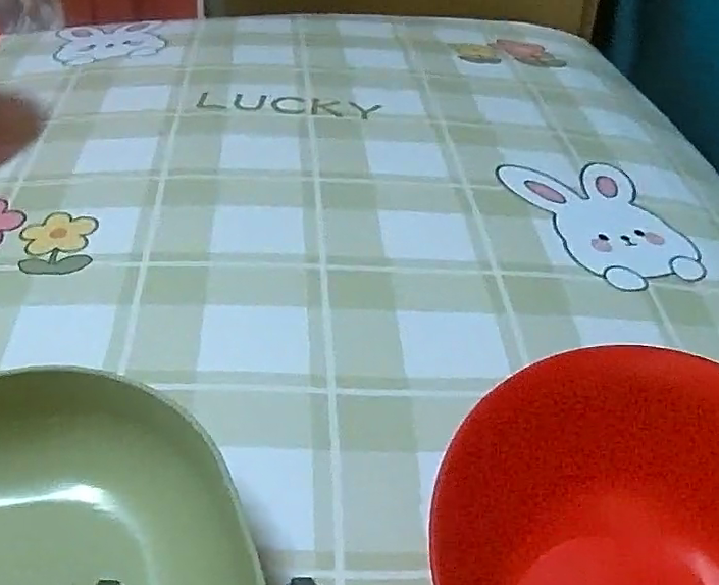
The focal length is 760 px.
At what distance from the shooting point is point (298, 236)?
0.30m

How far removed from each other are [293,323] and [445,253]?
0.241 feet

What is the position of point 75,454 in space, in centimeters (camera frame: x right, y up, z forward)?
(-7.2, -4.1, 18.2)

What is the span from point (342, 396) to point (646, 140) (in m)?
0.28

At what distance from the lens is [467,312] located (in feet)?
0.90

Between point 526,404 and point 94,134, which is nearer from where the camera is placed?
point 526,404

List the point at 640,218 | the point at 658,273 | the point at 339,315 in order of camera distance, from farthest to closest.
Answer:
1. the point at 640,218
2. the point at 658,273
3. the point at 339,315

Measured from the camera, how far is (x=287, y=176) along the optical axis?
0.34 m

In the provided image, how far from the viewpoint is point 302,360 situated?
25.0 cm

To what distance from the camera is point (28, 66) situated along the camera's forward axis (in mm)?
433

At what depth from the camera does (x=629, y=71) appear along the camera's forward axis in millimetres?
577

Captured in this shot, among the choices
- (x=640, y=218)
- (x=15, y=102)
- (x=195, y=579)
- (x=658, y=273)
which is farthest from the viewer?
(x=15, y=102)

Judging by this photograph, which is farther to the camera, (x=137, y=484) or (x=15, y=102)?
(x=15, y=102)

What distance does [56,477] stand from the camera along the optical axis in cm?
18.0

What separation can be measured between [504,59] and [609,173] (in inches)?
5.67

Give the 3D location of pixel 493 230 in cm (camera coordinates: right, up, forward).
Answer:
(5.6, 2.7, 31.8)

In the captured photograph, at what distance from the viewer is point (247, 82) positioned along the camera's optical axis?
0.41 m

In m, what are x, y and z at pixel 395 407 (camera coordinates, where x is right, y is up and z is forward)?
(0.011, -0.035, 0.237)

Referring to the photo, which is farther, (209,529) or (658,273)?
(658,273)

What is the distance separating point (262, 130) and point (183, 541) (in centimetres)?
24.5

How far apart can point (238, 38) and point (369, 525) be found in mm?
364

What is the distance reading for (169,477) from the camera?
0.17 metres
